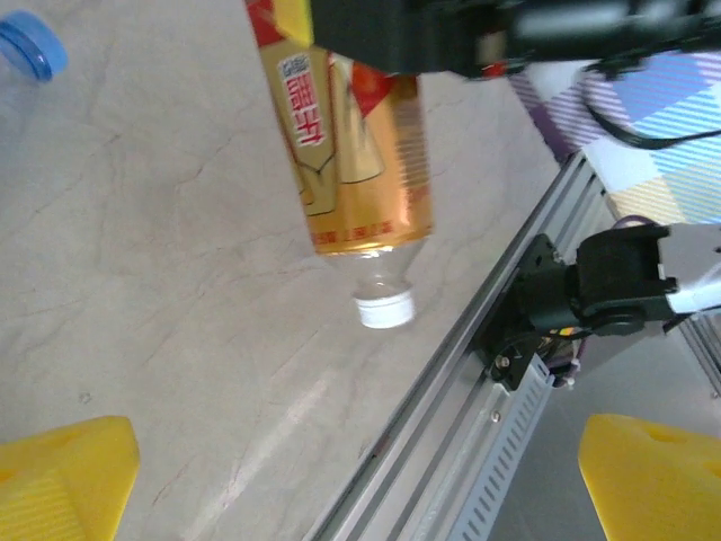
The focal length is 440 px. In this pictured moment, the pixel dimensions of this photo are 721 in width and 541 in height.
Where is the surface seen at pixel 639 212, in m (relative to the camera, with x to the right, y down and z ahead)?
(0.436, -0.091, 0.670)

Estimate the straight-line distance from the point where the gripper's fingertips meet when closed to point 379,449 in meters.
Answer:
0.267

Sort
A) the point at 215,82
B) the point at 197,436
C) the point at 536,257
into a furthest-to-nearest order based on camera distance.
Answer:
the point at 536,257
the point at 215,82
the point at 197,436

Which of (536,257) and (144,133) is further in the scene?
(536,257)

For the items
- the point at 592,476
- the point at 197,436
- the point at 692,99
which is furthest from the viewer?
the point at 692,99

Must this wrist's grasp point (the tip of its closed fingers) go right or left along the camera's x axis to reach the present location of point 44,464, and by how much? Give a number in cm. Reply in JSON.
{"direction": "left", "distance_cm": 4.9}

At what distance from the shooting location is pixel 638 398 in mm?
585

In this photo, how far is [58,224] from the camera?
0.252 meters

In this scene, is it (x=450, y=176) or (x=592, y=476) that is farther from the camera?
(x=450, y=176)

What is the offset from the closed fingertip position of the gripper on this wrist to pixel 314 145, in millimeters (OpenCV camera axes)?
(-18, -90, 99)

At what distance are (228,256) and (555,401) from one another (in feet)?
1.269

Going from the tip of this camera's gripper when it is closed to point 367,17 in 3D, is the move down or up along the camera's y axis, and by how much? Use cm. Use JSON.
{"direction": "up", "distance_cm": 11.9}

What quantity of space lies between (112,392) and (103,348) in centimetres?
2.5

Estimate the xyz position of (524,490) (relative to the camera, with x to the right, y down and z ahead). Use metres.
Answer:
(0.164, 0.211, 0.422)

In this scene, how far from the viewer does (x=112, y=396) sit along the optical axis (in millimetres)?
248

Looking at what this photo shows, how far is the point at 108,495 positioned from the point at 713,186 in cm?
75.7

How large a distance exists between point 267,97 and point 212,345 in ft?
0.662

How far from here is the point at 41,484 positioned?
66 mm

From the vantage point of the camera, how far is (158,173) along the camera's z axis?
291 millimetres

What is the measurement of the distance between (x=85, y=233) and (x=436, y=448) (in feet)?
1.011

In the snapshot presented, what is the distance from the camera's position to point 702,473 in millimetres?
65

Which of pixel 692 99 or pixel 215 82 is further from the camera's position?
pixel 692 99

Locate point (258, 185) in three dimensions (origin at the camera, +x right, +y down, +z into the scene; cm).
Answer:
(-7.2, -6.5, 33.2)

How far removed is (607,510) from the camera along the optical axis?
8.4 centimetres

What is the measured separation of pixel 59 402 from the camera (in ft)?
0.764

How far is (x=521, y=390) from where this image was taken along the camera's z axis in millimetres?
452

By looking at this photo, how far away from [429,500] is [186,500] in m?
0.195
